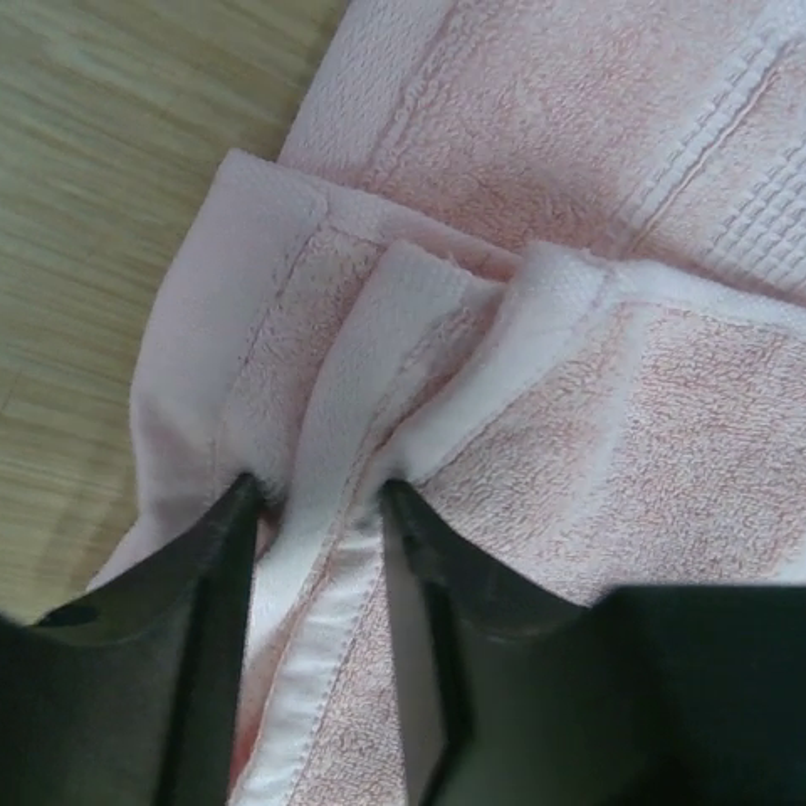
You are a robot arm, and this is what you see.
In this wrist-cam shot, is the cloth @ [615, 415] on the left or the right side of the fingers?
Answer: I'd say right.
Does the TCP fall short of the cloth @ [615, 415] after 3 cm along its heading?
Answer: no
